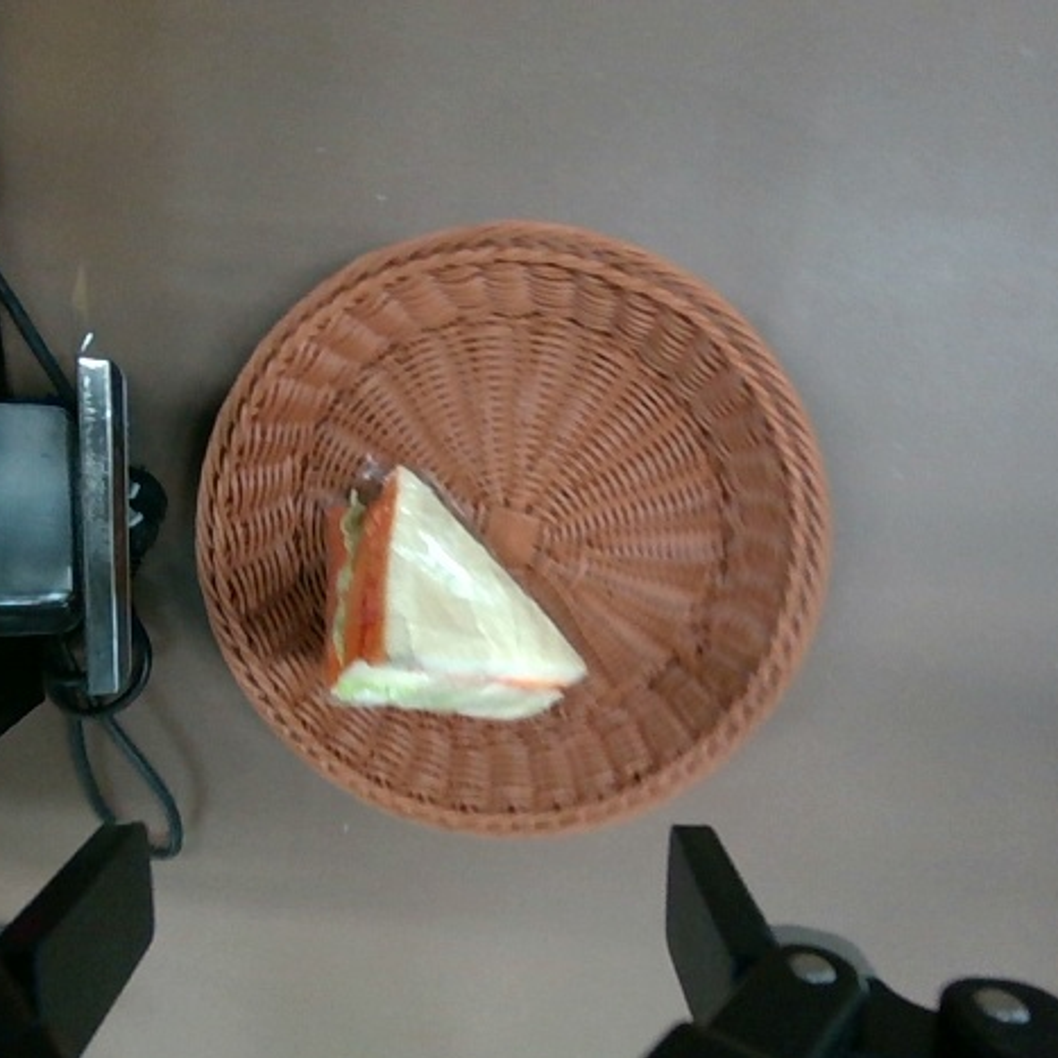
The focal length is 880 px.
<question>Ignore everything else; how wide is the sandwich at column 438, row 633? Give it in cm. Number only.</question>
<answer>12.5</answer>
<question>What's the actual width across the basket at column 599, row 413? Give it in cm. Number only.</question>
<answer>28.9</answer>
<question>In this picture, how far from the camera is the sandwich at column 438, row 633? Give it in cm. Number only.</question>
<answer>36.4</answer>
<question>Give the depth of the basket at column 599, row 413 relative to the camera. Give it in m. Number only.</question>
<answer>0.424</answer>
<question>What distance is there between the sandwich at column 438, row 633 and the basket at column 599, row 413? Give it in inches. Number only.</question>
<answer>5.5</answer>
